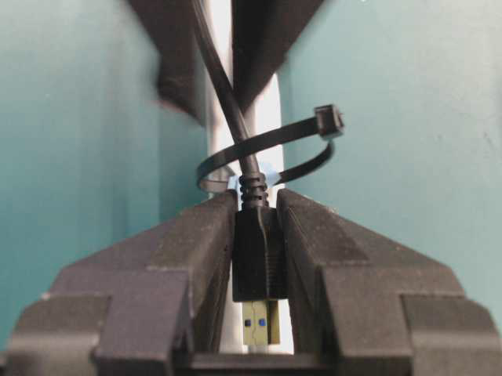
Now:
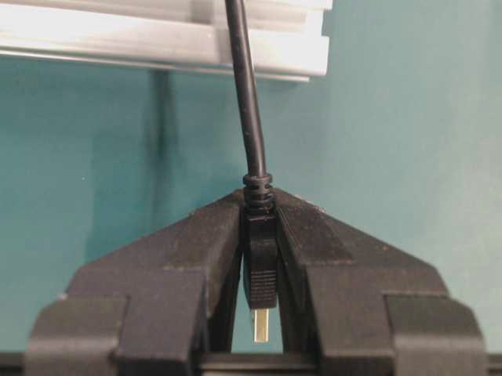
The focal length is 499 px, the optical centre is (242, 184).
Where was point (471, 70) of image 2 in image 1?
out of view
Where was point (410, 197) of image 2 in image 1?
out of view
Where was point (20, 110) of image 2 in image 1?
out of view
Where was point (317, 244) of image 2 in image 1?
on the gripper
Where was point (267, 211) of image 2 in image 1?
moved
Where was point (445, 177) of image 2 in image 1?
out of view
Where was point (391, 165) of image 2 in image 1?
out of view
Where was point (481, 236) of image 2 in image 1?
out of view
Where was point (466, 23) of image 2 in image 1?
out of view
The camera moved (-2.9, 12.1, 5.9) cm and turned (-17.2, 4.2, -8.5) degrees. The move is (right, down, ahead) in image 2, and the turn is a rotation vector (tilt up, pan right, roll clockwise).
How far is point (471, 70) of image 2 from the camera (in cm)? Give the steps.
In image 1: out of view, so can't triangulate
Depth by eye ≈ 18.5 cm
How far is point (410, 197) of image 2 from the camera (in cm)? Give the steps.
In image 1: out of view, so can't triangulate
Depth by eye ≈ 18.7 cm
